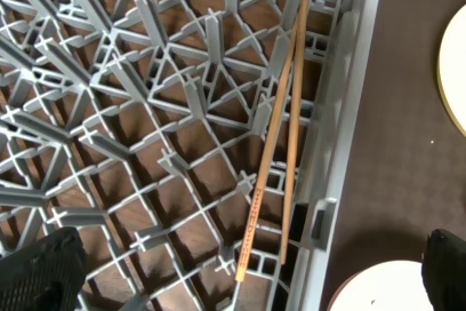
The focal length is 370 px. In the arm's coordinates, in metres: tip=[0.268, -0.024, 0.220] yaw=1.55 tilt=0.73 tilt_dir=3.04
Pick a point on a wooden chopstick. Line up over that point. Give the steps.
Wooden chopstick: at (290, 157)
Spot straight below the gripper: (227, 231)
Gap right in the image ≈ 0.051 m
Gap up in the image ≈ 0.061 m
Image right, in the arm's axes = (cos(yaw), sin(yaw)) = (cos(1.55), sin(1.55)) = (0.021, 1.000)
Image up, in the arm's axes = (-sin(yaw), cos(yaw)) = (-1.000, 0.021)
Move = gap right · image right + gap up · image up = 0.051 · (0.021, 1.000) + 0.061 · (-1.000, 0.021) = (-0.060, 0.052) m
Goal = tip + move = (0.268, -0.024) + (-0.060, 0.052) = (0.208, 0.028) m
Length of the move = √((-0.060)² + 0.052²) = 0.079 m
Lined up to begin with (within 0.02 m)? 0.079 ≥ 0.02, so no
